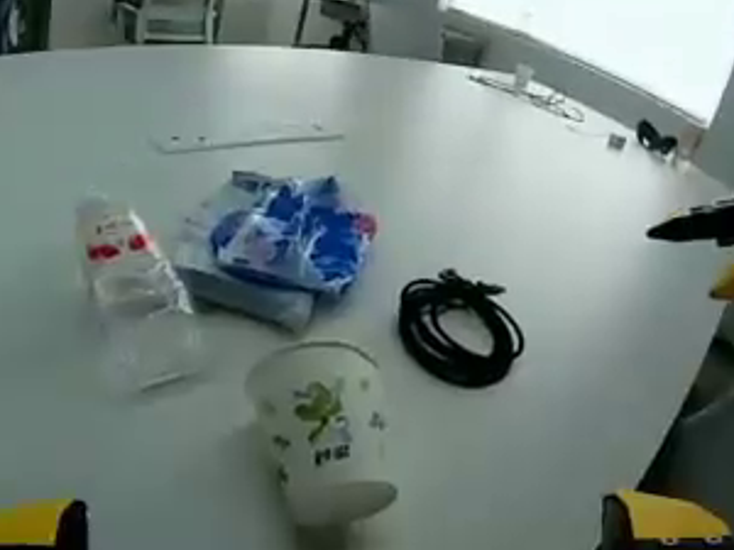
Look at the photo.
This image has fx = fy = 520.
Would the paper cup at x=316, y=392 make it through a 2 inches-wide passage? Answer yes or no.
No
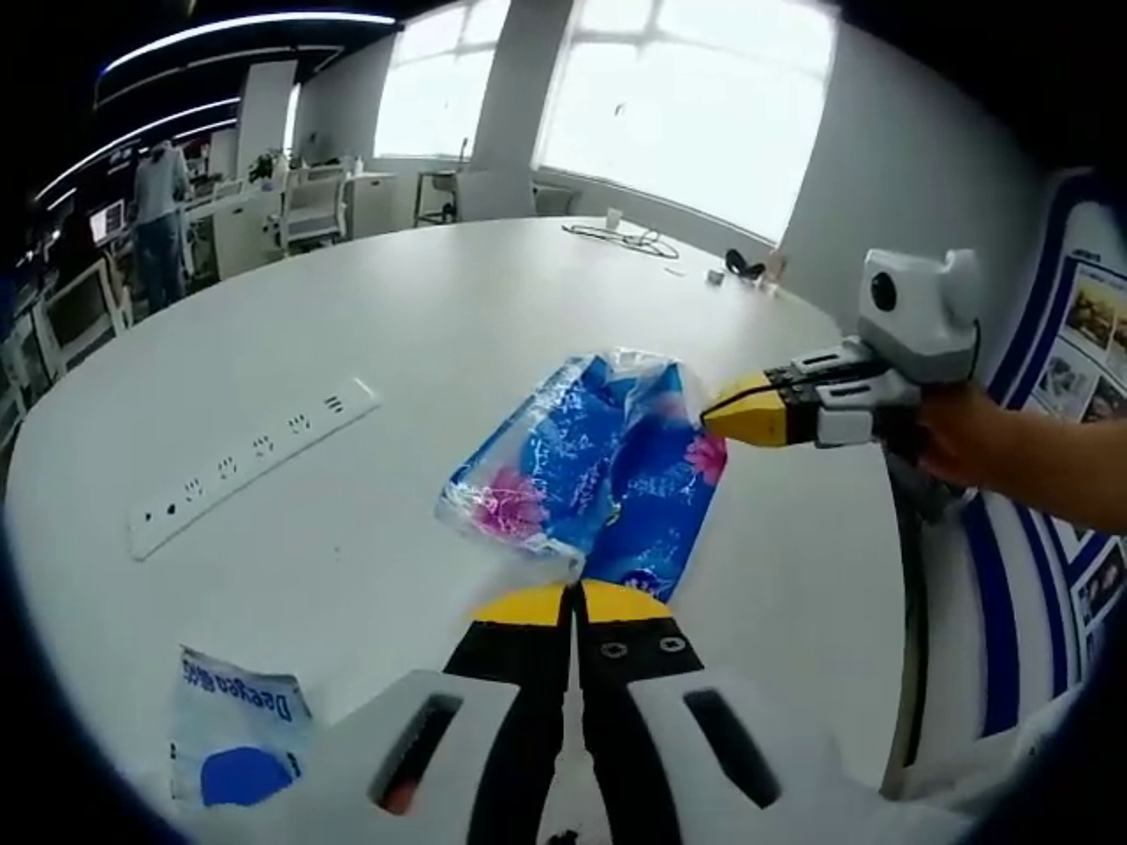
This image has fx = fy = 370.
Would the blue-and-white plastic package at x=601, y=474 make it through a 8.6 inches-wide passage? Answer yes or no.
Yes
